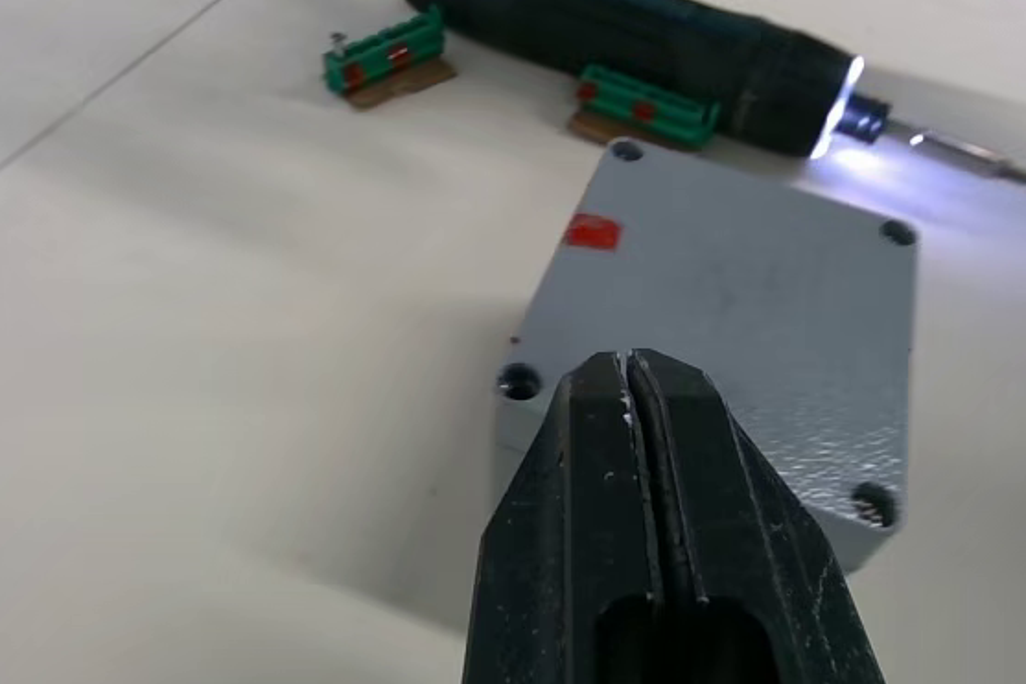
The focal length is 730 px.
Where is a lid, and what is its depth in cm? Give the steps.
Location: (748, 299)
Opposite edges: (528, 304), (909, 398)
Span in pixels = √((909 − 528)² + (398 − 304)²) = 392 px
Real span ≈ 7.0 cm
Distance from the camera = focal length × real span / span in pixels = 730 × 7.0 / 392 = 13.0 cm
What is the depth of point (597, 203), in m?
0.153
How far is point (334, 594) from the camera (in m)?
0.156
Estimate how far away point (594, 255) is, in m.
0.144
